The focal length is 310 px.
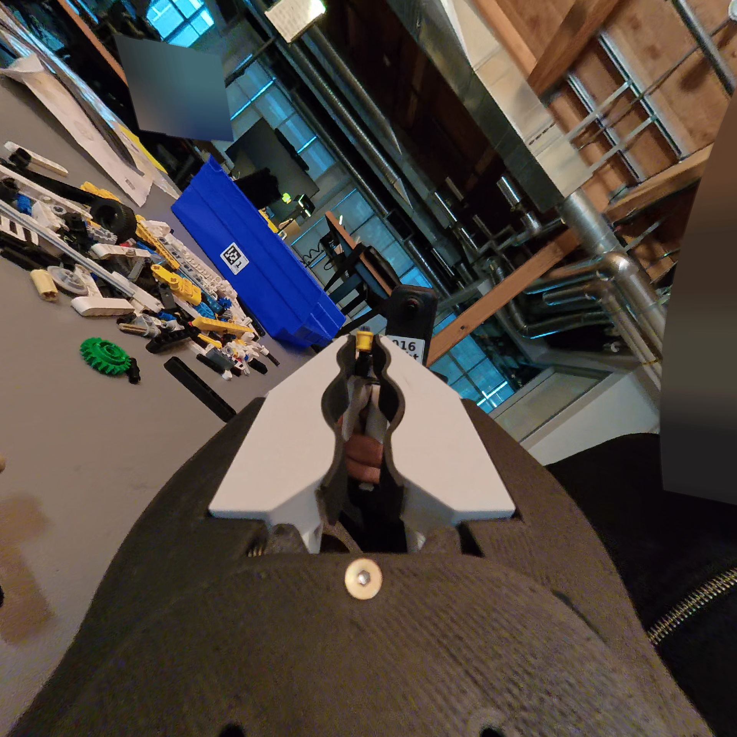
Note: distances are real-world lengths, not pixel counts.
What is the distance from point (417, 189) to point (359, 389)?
5.25 metres

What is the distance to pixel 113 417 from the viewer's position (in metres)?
0.14

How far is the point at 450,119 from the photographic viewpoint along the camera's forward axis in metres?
3.58

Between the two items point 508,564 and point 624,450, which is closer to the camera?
point 508,564

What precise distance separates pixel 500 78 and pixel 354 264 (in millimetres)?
1886

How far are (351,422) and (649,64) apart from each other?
3404 millimetres

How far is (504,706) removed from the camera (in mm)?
38

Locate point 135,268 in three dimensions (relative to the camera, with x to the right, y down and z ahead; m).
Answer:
(-0.162, -0.070, 0.215)

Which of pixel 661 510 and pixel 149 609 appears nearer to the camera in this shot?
pixel 149 609

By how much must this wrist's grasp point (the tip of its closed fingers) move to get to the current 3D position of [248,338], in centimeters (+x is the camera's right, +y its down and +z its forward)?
(-13.0, -1.8, 18.3)

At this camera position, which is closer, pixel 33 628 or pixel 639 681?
pixel 639 681

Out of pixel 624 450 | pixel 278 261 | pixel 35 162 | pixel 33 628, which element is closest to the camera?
pixel 33 628

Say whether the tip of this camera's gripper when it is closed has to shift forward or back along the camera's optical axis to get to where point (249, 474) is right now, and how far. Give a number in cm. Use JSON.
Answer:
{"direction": "back", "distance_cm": 8.1}

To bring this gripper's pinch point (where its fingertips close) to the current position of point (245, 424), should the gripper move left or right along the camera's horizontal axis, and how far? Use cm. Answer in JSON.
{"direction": "left", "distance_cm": 3.4}

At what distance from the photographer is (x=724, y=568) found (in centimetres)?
16.8

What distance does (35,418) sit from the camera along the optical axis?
113mm

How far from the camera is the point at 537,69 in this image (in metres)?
2.35

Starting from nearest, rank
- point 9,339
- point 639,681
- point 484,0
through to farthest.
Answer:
point 639,681
point 9,339
point 484,0

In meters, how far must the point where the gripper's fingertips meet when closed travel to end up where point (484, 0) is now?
4.08

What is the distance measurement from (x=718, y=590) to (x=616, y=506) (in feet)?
0.25

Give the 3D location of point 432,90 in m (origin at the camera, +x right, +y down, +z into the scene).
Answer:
(0.714, -3.131, 3.476)

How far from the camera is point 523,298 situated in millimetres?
3896

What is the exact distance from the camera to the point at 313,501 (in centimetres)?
6.8

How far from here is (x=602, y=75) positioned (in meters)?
2.37

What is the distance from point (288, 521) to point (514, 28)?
4.10 metres

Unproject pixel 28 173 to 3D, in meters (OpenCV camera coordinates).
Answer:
(-0.223, -0.128, 0.203)

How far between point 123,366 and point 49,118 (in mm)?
365
